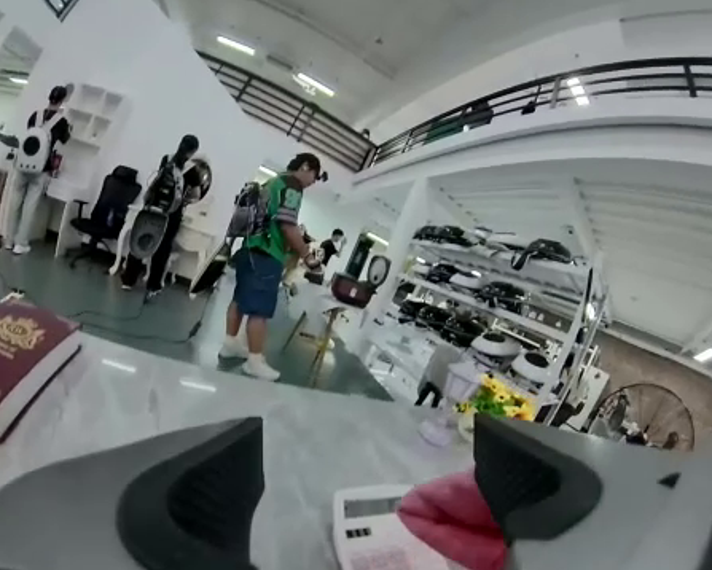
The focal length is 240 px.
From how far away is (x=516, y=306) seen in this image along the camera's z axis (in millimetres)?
1577

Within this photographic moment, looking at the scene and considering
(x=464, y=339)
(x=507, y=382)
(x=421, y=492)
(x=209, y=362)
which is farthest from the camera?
(x=464, y=339)

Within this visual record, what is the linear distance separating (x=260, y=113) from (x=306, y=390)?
520.4 cm

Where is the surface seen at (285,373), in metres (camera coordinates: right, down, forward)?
(-0.600, 0.743, 1.914)

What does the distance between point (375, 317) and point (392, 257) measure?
74.3 cm

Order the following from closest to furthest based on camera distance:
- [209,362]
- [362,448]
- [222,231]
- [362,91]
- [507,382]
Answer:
1. [362,448]
2. [507,382]
3. [209,362]
4. [222,231]
5. [362,91]

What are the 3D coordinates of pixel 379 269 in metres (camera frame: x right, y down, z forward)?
(0.203, -0.130, 2.031)

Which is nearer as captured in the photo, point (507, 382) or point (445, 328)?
point (507, 382)

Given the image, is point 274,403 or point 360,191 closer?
point 274,403

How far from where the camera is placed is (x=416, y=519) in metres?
0.104

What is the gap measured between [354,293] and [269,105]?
4404mm

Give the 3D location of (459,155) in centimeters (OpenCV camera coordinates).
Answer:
(109.1, -141.4, 230.0)

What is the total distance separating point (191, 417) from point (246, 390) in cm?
12.4

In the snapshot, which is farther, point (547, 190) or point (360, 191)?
point (360, 191)

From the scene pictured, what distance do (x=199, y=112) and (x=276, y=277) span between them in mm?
2606

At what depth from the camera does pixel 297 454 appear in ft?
0.966

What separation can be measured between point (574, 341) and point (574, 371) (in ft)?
1.708

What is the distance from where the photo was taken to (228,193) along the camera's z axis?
2.823 meters

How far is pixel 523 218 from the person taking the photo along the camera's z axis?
2895mm

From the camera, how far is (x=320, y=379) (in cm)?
204.8

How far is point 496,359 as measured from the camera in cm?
154.1

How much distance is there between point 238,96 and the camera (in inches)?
145.50

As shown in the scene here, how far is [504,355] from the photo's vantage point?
1521 millimetres
